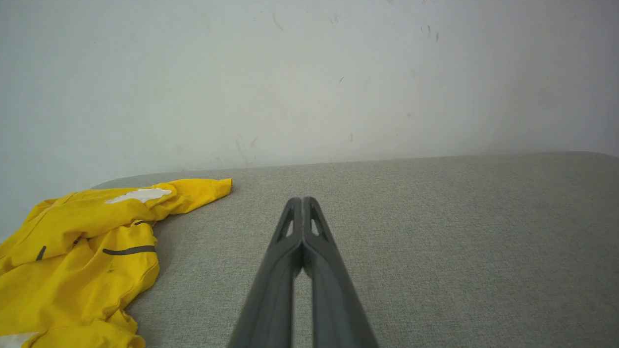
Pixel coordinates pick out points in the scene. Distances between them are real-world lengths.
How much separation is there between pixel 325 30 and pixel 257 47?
0.433ft

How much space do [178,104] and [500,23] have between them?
0.661 meters

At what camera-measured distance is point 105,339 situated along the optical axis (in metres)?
0.178

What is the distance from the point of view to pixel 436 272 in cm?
24.5

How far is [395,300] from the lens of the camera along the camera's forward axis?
0.223 meters

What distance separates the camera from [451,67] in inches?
19.22

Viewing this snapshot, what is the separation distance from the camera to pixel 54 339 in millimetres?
191

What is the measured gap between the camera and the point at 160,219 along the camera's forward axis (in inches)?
12.56

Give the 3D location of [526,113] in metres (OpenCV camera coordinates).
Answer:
(0.496, -0.138, 0.544)

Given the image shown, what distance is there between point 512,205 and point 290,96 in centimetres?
42.1

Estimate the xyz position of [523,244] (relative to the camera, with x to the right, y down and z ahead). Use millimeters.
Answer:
(239, 79, 268)

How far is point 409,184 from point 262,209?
22.4cm

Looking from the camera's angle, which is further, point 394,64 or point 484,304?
point 394,64

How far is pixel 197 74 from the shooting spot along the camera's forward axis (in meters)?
0.487

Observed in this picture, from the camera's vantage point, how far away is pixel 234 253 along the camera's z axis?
276mm

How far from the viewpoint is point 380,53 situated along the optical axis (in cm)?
47.2

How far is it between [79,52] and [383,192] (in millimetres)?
622

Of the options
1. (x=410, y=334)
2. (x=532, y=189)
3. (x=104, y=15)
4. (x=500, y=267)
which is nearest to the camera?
(x=410, y=334)

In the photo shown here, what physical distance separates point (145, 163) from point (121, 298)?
1.512 ft

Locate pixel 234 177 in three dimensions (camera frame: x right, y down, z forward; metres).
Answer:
(-0.131, 0.007, 0.430)

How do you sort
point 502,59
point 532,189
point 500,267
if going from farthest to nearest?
point 502,59 → point 532,189 → point 500,267

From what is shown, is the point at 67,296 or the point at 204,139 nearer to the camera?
the point at 67,296
